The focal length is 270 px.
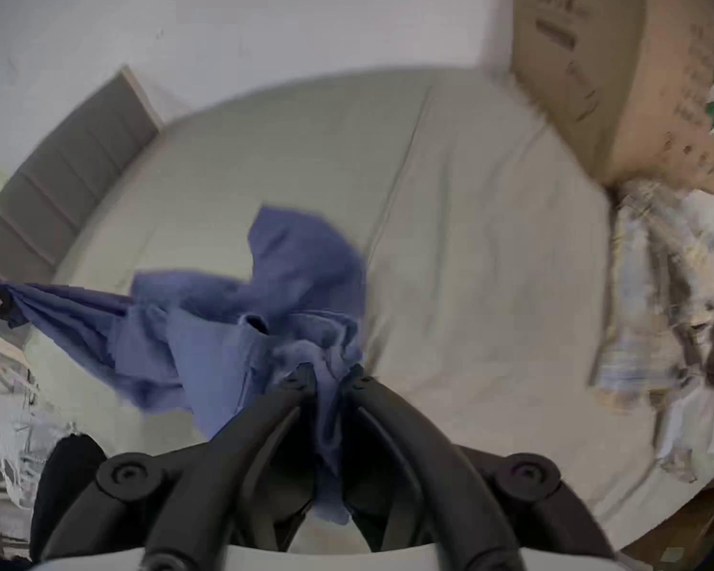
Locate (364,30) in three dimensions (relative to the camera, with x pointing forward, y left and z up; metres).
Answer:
(0.603, -0.048, 0.796)

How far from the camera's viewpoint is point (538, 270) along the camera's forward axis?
0.320 metres

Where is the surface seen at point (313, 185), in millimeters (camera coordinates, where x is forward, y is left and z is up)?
(464, 78, 181)

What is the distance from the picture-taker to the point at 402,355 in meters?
0.305

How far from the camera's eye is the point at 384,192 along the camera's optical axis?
0.425 m

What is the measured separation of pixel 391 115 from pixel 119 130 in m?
1.092

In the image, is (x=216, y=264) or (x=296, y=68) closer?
(x=216, y=264)

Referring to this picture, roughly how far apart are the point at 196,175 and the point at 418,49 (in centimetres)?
79.5

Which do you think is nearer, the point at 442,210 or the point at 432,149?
the point at 442,210

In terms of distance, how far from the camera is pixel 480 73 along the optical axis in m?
0.627

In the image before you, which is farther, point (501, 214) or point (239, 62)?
point (239, 62)

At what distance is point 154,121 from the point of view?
857 millimetres

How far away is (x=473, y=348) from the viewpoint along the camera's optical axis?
11.60 inches

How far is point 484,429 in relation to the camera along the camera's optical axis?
0.252 m

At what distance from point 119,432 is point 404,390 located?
0.443 m

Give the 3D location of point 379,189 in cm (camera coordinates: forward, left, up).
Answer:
(43.1, -3.9, 15.8)

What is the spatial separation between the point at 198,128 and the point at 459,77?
2.979 feet

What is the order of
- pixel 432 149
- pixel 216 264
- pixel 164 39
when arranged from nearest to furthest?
pixel 216 264 → pixel 432 149 → pixel 164 39

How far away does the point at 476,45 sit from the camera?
591 millimetres

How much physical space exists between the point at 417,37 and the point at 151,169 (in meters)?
1.001

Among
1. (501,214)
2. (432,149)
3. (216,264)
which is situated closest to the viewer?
(501,214)

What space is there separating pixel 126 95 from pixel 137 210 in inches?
28.15

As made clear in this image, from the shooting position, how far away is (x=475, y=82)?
1.943 ft
